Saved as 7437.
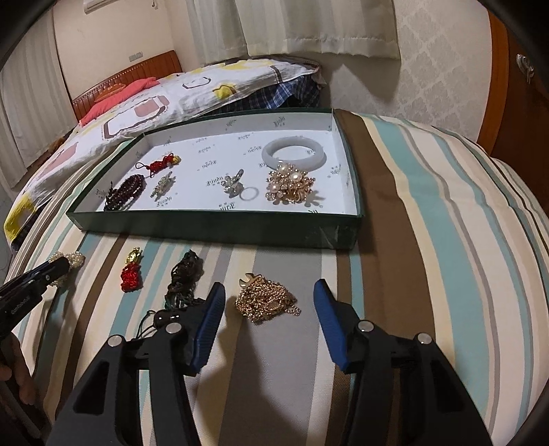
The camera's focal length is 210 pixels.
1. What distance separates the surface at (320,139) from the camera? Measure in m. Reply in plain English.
Maybe 0.246 metres.
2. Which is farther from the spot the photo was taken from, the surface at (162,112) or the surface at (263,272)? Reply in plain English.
It's the surface at (162,112).
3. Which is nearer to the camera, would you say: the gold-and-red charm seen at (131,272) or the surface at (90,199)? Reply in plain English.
I'd say the gold-and-red charm seen at (131,272).
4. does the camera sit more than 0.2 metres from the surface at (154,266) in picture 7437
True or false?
False.
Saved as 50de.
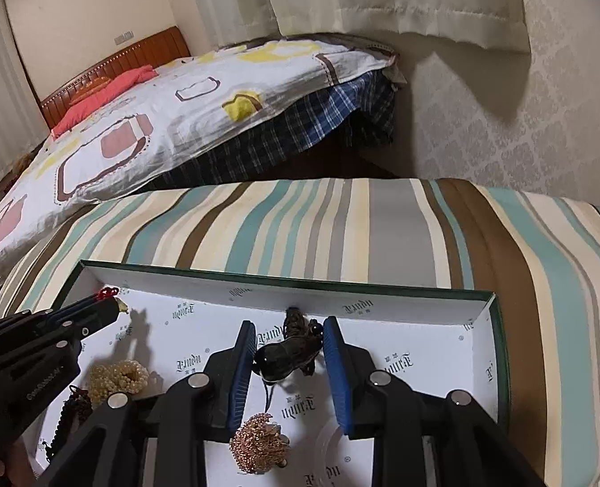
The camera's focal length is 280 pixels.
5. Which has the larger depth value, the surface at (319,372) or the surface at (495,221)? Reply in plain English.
I think the surface at (495,221).
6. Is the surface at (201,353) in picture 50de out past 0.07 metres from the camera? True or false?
True.
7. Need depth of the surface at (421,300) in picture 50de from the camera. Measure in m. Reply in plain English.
0.132 metres, roughly.
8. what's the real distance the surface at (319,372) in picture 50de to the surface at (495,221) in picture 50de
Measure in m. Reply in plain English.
Straight line: 0.191 metres.
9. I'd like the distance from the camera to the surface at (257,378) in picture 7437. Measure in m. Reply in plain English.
Roughly 0.095 metres from the viewpoint.
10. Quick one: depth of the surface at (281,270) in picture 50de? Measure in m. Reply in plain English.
The depth is 0.190 metres.
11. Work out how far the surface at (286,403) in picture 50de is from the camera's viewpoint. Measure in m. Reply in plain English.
Roughly 0.130 metres.
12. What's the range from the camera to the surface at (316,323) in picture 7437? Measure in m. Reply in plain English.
I'd say 0.112 metres.
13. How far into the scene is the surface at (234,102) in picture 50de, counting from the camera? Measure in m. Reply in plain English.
Roughly 0.514 metres from the viewpoint.
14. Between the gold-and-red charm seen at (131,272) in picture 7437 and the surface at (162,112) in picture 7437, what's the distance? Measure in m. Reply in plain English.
approx 0.644 metres
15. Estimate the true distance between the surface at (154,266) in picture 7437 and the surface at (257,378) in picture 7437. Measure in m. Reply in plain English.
The distance is about 0.117 metres.
